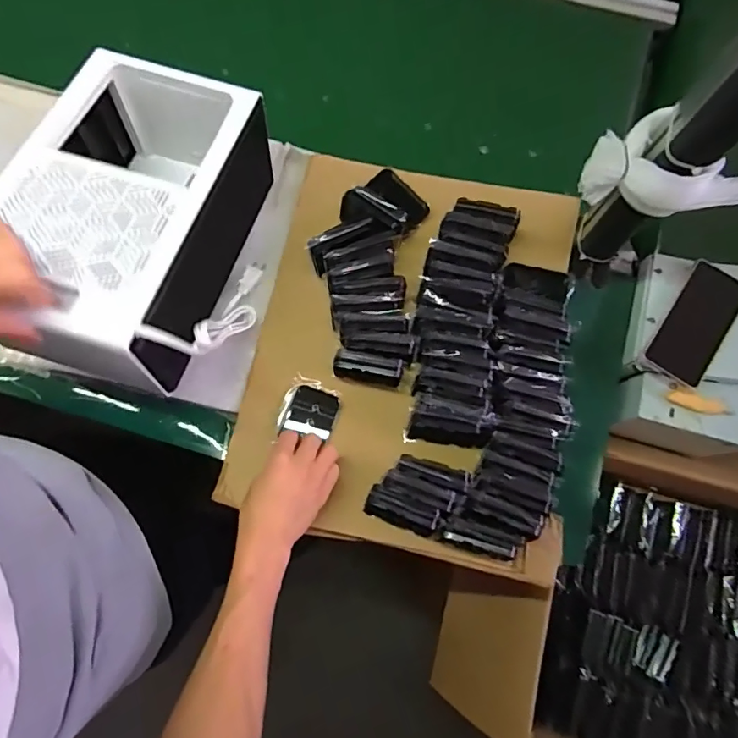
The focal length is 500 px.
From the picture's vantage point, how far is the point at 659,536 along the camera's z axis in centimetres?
75.9

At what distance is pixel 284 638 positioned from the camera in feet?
4.85

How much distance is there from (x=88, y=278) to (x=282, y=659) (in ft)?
4.39

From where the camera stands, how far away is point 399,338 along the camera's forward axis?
59.2 centimetres

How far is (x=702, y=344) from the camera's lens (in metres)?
0.62

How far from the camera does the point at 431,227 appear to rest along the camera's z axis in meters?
0.69

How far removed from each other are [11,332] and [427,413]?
41.7cm

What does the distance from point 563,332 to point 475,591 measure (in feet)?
1.38

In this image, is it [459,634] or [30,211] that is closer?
[30,211]

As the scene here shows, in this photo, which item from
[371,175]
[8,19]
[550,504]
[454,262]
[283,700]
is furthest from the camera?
[283,700]

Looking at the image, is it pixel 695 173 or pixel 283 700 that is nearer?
pixel 695 173

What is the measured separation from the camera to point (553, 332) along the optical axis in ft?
1.96

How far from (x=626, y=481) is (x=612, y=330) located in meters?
0.25

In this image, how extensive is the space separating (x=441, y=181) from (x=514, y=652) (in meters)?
0.65

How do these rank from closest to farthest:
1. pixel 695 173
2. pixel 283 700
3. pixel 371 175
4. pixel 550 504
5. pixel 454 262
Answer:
pixel 695 173 < pixel 550 504 < pixel 454 262 < pixel 371 175 < pixel 283 700

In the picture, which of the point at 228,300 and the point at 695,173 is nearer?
the point at 695,173

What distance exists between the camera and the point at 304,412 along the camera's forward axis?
624 millimetres

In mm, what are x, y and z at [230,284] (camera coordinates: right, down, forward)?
(-182, -111, 652)

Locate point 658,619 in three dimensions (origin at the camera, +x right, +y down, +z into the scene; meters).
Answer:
(0.428, 0.369, 0.732)

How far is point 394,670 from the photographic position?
4.423 feet

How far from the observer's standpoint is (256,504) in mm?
511

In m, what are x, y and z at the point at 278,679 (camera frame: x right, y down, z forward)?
(-0.256, 0.872, 1.394)

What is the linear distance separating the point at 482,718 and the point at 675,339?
1.824 ft
